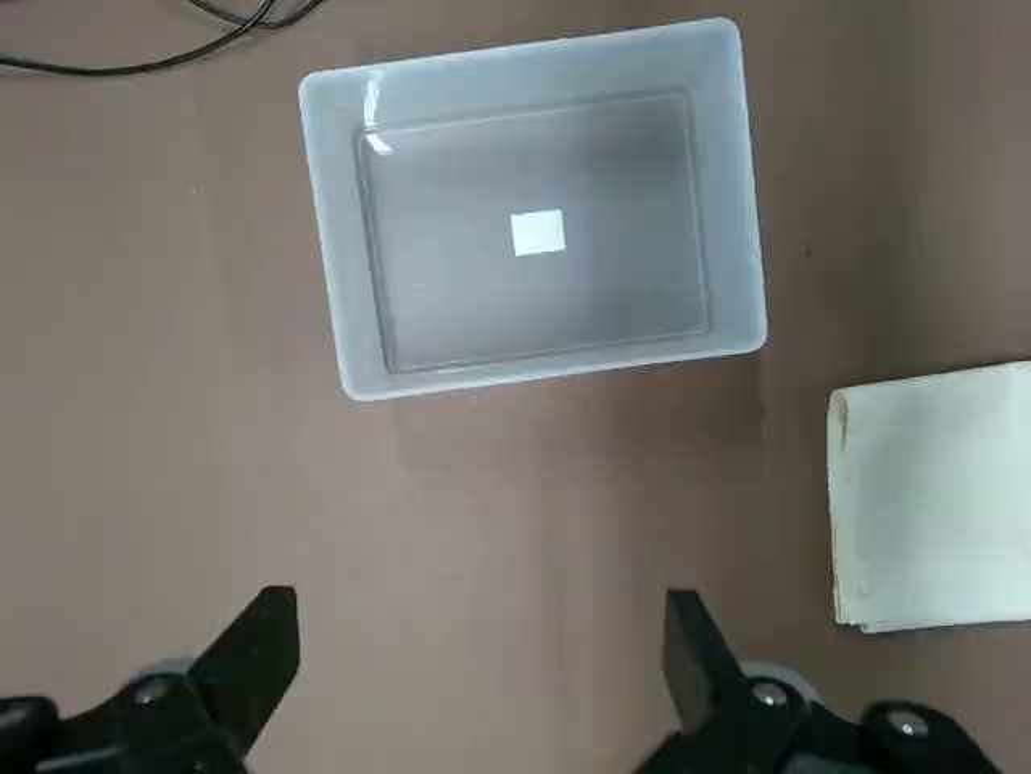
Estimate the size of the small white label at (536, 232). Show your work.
Real size ≈ 4.5 cm
Endpoints: (513, 235), (563, 229)
Apparent size = √((563 − 513)² + (235 − 229)²) = 50 px
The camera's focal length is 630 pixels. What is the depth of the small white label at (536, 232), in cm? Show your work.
Distance from the camera = focal length × real size / apparent size = 630 × 4.5 / 50 = 56.7 cm
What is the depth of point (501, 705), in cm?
59.9
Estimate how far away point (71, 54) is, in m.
0.55
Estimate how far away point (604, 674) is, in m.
0.59
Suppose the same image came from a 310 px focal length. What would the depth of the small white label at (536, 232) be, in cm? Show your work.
Distance from the camera = focal length × real size / apparent size = 310 × 4.5 / 50 = 27.9 cm
